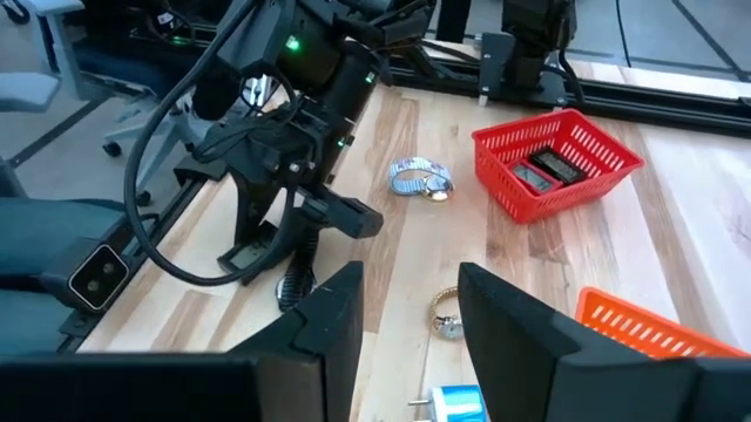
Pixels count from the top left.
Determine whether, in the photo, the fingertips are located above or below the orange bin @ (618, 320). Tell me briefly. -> In the photo, the fingertips are above the orange bin @ (618, 320).
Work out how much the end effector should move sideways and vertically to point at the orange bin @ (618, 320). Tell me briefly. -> 17.8 cm to the right and 12.6 cm down.
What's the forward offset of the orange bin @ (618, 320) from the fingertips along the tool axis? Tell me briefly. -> About 15.0 cm along the axis.
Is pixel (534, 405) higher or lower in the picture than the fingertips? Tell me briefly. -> In the picture, pixel (534, 405) appears lower than the fingertips.
